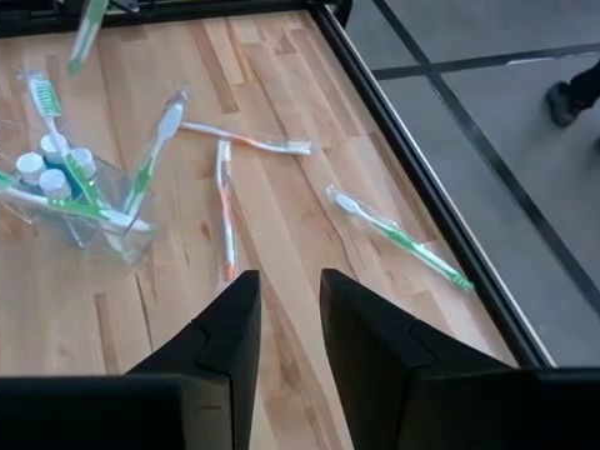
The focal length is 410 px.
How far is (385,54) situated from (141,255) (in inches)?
76.07

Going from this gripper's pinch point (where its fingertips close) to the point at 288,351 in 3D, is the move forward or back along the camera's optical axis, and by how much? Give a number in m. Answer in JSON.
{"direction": "forward", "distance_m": 0.298}

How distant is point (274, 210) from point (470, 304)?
0.24 meters

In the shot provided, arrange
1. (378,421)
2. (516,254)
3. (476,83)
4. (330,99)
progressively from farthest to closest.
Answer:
(476,83) > (516,254) > (330,99) > (378,421)

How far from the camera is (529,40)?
7.725 feet

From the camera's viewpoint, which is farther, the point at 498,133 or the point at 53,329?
the point at 498,133

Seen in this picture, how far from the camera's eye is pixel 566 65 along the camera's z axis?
2306 mm

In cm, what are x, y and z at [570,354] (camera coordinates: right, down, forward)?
(90.0, 43.3, 145.6)

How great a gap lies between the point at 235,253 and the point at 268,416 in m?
0.17

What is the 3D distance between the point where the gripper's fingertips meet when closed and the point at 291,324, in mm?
324

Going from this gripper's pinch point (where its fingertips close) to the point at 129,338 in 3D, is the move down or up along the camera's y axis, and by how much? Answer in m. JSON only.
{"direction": "down", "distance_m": 0.091}

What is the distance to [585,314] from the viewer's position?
1554mm

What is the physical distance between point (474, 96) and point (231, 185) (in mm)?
1868

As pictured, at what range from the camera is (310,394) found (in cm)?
39.3

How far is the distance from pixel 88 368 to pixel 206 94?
374 millimetres

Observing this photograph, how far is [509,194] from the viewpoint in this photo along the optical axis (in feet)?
5.77

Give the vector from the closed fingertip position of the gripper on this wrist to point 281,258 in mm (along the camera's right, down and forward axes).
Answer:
(-20, 19, 346)

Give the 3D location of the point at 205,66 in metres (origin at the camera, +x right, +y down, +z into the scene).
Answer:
(-0.137, -0.229, 0.577)

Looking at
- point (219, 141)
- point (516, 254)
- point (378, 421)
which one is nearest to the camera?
point (378, 421)

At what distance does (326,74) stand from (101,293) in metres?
0.44

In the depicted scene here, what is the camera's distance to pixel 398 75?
1978 mm

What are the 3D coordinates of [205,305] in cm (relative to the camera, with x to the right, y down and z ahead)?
(-9.7, 8.2, 41.1)

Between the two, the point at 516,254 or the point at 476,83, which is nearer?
the point at 516,254

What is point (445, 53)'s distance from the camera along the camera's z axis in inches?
84.53

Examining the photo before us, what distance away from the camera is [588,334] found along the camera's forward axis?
59.61 inches

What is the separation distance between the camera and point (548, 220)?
5.698 feet

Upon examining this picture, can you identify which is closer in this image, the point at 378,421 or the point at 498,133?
the point at 378,421
